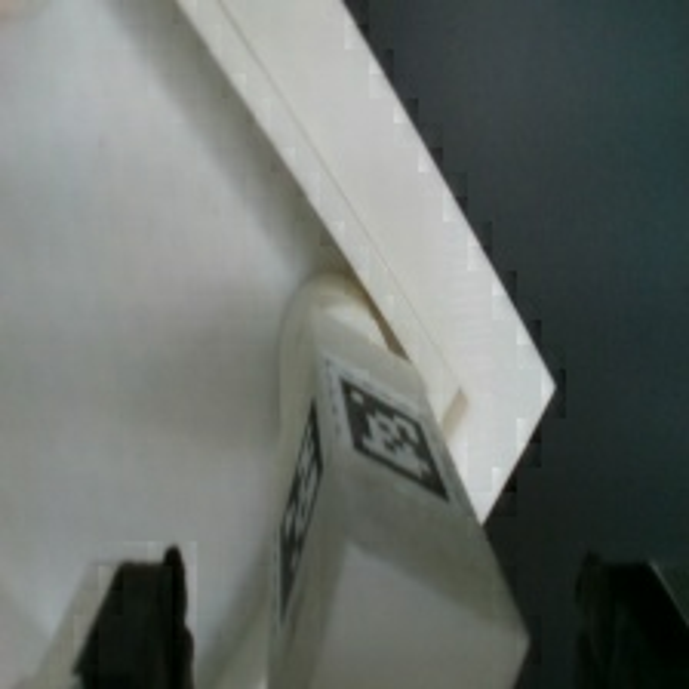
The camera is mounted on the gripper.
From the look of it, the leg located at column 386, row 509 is 7.9 centimetres from the camera.
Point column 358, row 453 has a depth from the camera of 8.7 centimetres.
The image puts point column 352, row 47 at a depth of 12.3 centimetres.
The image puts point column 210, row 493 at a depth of 16.6 centimetres.
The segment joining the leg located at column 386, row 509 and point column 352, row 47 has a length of 7.2 centimetres.
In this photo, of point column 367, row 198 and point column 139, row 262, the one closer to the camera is point column 367, row 198.
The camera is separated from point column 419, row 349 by 13.9 centimetres.
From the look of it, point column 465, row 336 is 14.0 centimetres from the camera.
